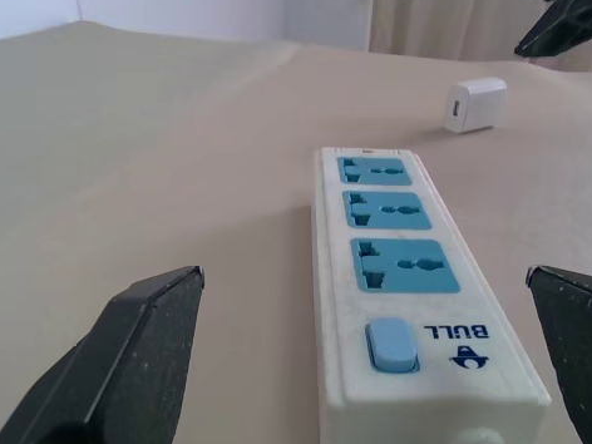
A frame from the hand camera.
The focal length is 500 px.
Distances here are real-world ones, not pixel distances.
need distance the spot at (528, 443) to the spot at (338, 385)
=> Approximately 5.3 centimeters
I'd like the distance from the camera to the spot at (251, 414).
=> Approximately 15.0 centimeters
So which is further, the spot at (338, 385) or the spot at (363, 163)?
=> The spot at (363, 163)
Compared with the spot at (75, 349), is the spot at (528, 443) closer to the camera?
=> No
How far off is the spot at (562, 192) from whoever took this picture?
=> Approximately 30.0 centimeters
